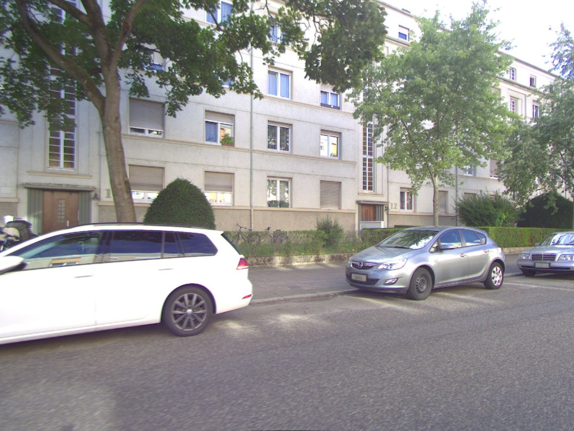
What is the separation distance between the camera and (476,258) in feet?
26.8

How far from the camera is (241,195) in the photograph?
1907 centimetres

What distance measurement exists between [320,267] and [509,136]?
58.8ft

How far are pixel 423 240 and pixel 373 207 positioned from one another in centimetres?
1701

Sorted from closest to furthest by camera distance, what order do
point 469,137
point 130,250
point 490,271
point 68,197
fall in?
point 130,250 → point 490,271 → point 469,137 → point 68,197

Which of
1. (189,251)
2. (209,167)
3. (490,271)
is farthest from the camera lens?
(209,167)

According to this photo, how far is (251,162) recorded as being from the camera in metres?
19.4

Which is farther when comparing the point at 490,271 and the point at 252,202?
the point at 252,202

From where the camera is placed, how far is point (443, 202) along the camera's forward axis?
2747 cm

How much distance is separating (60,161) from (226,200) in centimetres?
763

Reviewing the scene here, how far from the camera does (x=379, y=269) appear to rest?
7.03m

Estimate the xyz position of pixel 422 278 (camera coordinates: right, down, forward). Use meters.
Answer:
(2.82, 1.24, 7.30)

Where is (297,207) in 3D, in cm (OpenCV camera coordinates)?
(60, -46, 2080)

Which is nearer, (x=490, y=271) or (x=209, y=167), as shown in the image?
(x=490, y=271)

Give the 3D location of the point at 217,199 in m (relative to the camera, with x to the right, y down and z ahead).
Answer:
(-3.64, -0.79, 18.66)

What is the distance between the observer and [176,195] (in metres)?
12.2

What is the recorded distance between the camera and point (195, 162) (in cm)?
1790

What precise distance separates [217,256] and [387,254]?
145 inches

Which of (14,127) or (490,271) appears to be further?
(14,127)

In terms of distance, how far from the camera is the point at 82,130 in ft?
51.4

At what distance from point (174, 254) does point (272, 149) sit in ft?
51.9

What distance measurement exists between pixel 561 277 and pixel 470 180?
2119 cm

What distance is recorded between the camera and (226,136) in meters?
18.8
